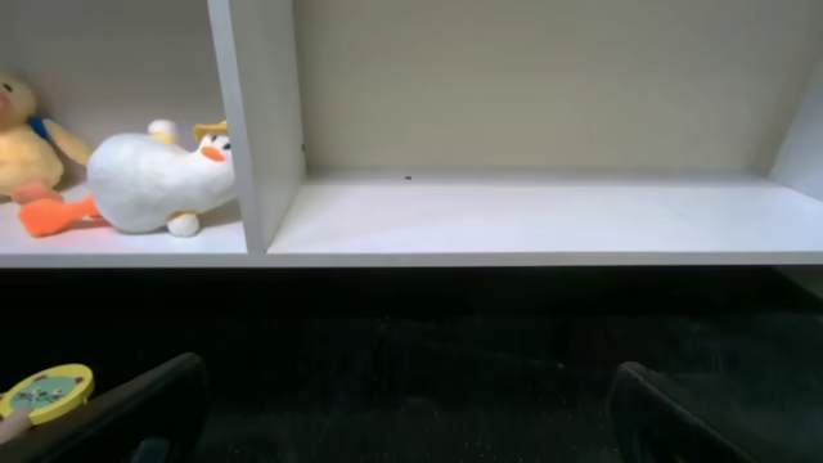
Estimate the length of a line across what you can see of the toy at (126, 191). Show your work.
Physical span ~ 7.5 cm
Opposite edges: (126, 134), (126, 230)
Span in the image = 230 - 134 = 96 px
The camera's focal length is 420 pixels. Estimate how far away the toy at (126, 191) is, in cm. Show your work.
Depth = focal length * physical span / span in the image = 420 * 7.5 / 96 = 32.8 cm
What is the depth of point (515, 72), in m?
0.431
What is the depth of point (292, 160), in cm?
38.5
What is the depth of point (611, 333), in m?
0.378
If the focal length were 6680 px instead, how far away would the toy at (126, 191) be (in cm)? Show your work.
Depth = focal length * physical span / span in the image = 6680 * 7.5 / 96 = 521.9 cm
